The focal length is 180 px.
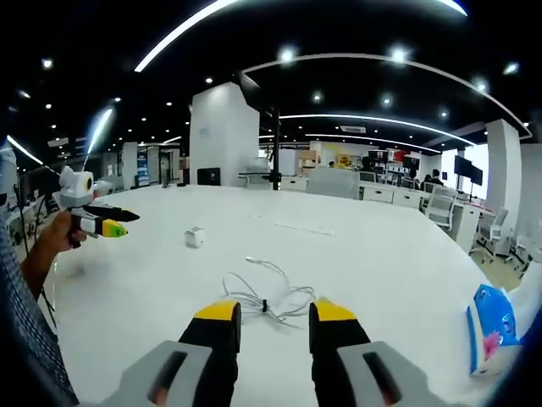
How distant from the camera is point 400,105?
9.325 ft

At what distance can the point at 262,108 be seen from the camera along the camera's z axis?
39.14 inches

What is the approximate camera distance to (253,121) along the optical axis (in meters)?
3.20

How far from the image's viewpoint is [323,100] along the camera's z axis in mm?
3689

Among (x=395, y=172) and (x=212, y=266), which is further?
(x=395, y=172)

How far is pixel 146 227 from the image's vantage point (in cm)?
45.1

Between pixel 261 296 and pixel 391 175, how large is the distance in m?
5.24

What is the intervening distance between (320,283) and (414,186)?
3.68m

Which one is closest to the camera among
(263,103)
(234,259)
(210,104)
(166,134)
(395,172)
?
(234,259)

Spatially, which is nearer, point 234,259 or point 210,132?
point 234,259

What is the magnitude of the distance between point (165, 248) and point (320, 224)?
43.3 cm

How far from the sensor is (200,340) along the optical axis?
6.2 cm

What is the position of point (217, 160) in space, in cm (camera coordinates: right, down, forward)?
(-96.2, -91.9, 285.2)

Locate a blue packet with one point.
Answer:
(490, 326)

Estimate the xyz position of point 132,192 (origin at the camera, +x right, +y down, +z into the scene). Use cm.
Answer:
(-126.2, -20.2, 122.7)

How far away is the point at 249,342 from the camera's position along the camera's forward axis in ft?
0.50

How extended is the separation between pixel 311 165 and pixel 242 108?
5.729 ft

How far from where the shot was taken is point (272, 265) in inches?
12.14

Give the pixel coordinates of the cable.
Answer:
(265, 298)

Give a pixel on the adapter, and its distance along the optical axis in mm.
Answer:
[196,237], 357 mm
